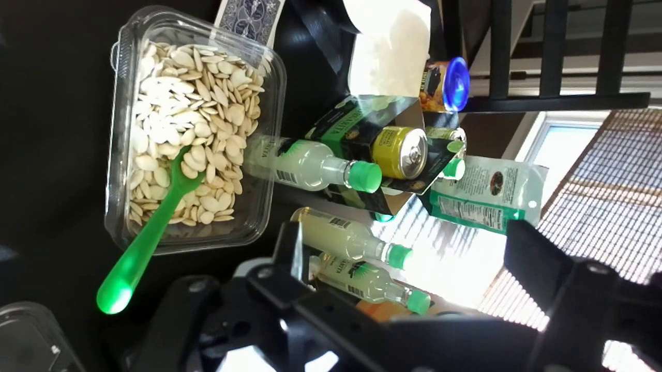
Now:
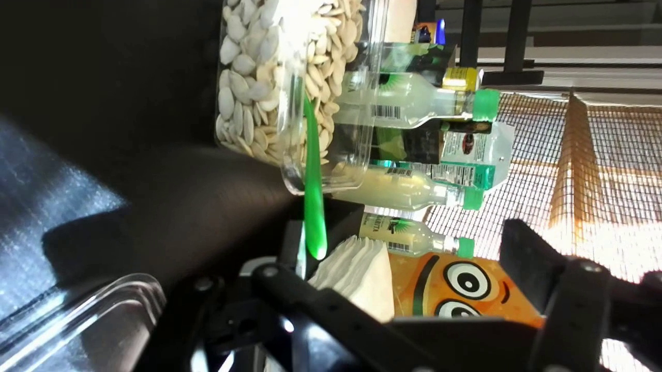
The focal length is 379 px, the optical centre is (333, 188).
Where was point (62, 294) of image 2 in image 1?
out of view
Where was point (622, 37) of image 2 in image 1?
out of view
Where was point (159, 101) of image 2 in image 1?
[50, 185]
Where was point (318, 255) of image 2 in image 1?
[111, 308]
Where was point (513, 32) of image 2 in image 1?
[606, 49]
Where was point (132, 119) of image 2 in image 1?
[24, 200]
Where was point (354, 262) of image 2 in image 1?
hidden
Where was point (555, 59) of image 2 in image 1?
out of view
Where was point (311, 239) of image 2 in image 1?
[108, 296]
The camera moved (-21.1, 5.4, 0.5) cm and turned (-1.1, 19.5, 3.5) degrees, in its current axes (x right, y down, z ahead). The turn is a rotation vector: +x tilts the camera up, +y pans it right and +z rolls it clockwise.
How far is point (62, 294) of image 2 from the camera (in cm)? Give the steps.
Same point in image 1: out of view, so can't triangulate
Estimated depth ≈ 16.3 cm
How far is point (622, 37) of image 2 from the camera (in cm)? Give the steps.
Same point in image 1: out of view, so can't triangulate
Estimated depth ≈ 237.2 cm
